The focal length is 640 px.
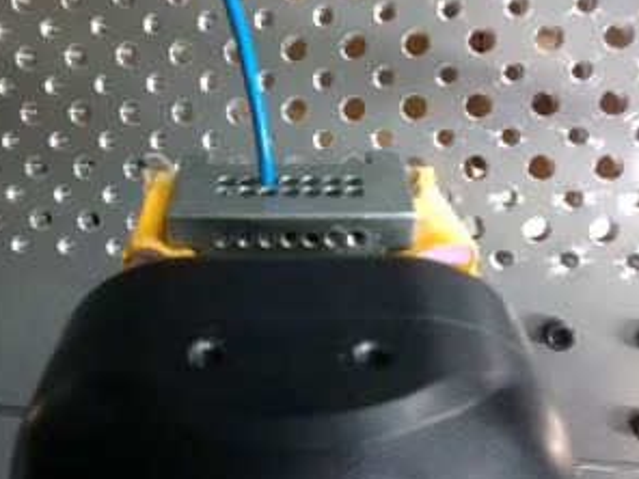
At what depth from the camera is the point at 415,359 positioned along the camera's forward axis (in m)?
0.073

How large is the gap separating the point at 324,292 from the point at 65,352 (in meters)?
0.033

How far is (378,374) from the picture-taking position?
72 millimetres

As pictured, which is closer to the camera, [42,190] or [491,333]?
[491,333]

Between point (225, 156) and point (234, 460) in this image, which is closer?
point (234, 460)

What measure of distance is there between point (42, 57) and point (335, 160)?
11.4 centimetres

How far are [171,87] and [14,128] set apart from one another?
0.213ft

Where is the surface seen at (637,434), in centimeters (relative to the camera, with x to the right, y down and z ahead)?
(10.4, 6.4, 22.1)

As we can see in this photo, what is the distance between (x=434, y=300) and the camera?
0.083 meters

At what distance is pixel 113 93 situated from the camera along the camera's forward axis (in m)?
0.230

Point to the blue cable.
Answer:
(251, 76)

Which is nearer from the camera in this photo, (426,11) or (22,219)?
(426,11)

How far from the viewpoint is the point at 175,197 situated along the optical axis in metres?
0.116

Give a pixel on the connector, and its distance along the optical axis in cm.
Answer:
[288,206], 11.5 cm

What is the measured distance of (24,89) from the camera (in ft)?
0.768

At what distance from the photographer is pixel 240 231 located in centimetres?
11.4

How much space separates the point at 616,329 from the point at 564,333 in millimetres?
16

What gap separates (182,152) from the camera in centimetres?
23.0

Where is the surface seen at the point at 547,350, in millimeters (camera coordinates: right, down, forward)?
(76, 37, 224)
